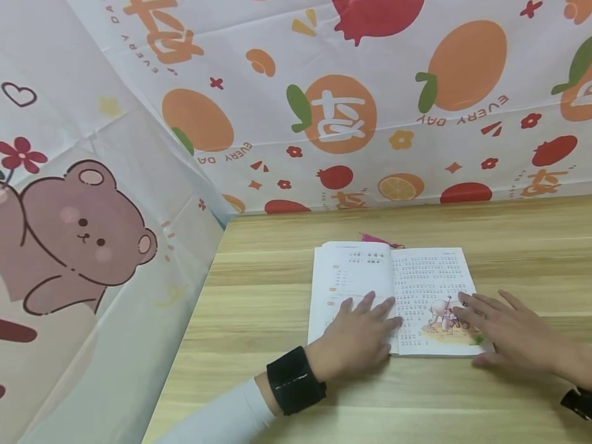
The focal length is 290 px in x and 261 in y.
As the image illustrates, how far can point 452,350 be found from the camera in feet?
1.37

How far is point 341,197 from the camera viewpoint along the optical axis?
0.66 metres

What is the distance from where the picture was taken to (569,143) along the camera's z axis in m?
0.48

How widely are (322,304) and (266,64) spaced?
430mm

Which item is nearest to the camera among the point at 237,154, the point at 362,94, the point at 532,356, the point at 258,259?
the point at 532,356

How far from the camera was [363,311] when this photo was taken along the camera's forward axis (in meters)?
0.43

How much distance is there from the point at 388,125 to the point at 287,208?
32.8 cm

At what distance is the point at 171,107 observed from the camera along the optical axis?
50.3cm

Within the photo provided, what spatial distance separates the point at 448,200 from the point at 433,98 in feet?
0.96

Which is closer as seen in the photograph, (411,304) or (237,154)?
(411,304)

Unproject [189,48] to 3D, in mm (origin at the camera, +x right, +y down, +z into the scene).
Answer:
(-144, -264, 419)

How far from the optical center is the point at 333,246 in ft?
1.89

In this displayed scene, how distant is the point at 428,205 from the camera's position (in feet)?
2.15

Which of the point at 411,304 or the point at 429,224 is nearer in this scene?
the point at 411,304

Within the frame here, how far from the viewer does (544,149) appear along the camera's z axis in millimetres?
496

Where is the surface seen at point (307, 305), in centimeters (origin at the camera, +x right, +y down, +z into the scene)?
(2.2, 16.8, 53.2)

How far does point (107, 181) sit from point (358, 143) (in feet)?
1.30

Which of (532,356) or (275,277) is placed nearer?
(532,356)

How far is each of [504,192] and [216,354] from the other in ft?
2.25

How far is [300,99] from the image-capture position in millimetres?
461

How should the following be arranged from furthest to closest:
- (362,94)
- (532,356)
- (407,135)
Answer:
(407,135)
(362,94)
(532,356)

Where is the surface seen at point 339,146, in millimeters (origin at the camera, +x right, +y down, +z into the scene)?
(81, -154, 529)

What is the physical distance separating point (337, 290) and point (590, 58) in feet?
1.78
